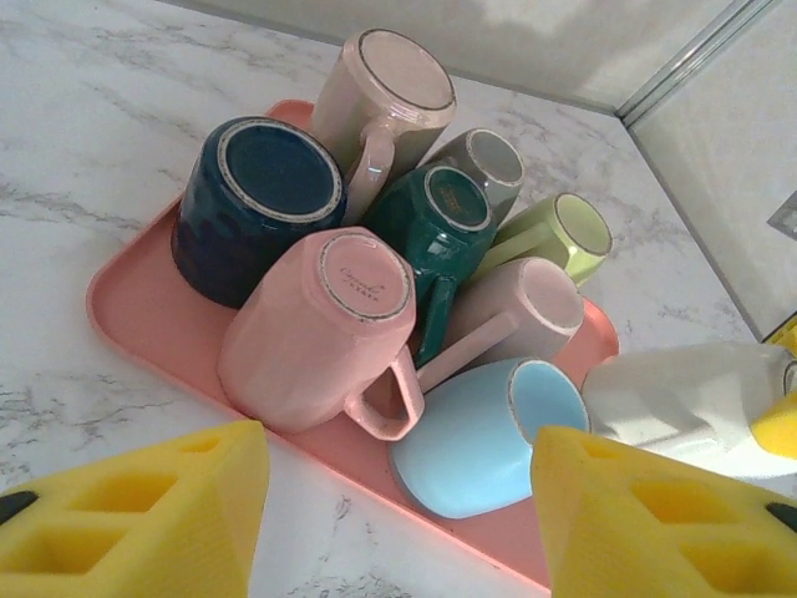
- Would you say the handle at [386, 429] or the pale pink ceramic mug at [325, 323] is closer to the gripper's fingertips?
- The pale pink ceramic mug.
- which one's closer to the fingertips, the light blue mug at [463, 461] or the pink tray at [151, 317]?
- The light blue mug.
